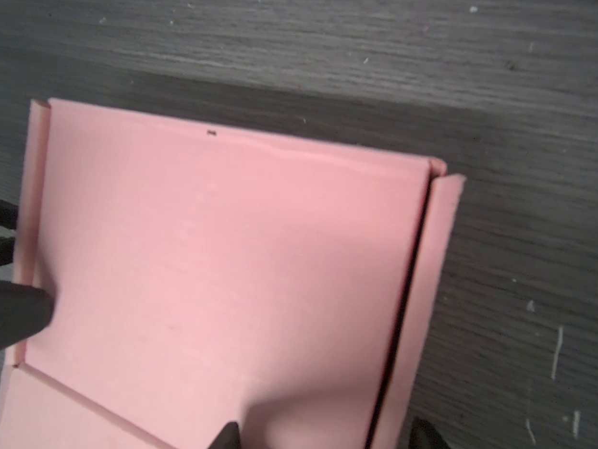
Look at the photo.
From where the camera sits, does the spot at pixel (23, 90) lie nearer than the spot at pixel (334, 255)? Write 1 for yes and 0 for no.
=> 0
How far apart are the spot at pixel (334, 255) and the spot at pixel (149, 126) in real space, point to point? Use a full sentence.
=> Measured point to point, the spot at pixel (334, 255) and the spot at pixel (149, 126) are 0.075m apart.
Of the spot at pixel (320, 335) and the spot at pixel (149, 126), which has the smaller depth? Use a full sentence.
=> Of the spot at pixel (320, 335) and the spot at pixel (149, 126), the camera is closer to the spot at pixel (320, 335).
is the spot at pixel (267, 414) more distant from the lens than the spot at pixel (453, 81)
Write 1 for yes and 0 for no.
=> 0
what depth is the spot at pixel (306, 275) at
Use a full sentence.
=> The spot at pixel (306, 275) lies at roughly 0.089m from the camera.
